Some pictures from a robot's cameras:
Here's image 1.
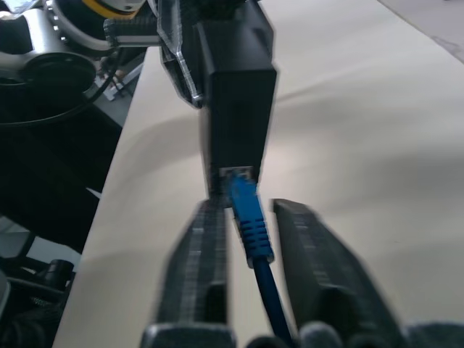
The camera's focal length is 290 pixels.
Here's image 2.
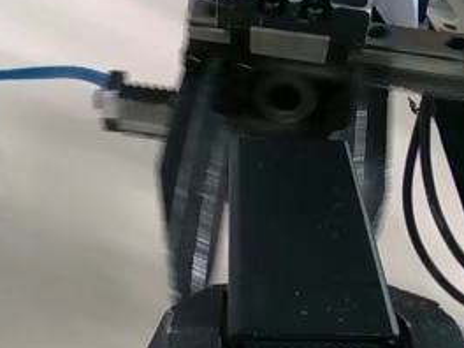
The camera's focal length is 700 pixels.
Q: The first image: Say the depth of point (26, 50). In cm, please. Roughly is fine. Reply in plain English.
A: About 24 centimeters.
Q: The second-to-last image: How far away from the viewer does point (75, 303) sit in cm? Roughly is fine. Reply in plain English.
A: It's roughly 24 centimeters from the lens.
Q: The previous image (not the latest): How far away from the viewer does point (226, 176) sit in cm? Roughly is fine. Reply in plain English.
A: That's 10 centimeters.
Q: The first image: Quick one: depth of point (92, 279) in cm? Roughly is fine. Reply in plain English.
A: I'd say 25 centimeters.
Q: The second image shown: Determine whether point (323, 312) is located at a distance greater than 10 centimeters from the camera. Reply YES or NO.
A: NO
